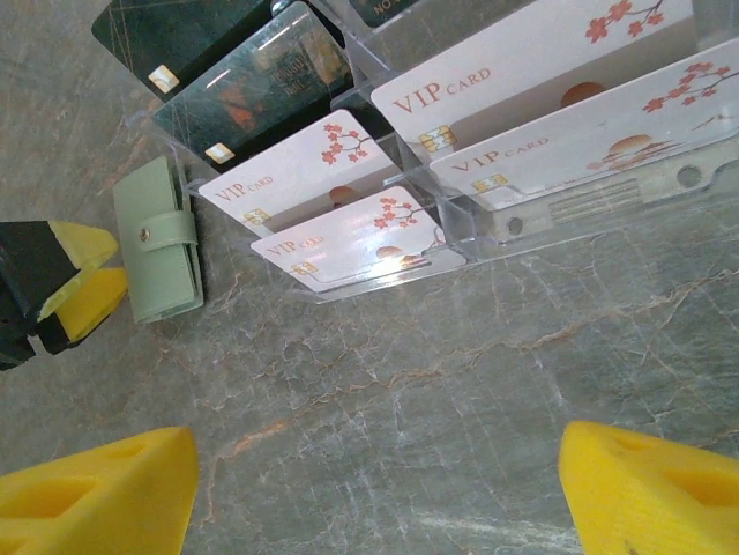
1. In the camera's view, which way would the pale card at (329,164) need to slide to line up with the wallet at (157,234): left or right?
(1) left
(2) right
1
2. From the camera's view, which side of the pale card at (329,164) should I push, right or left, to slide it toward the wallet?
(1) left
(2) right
2
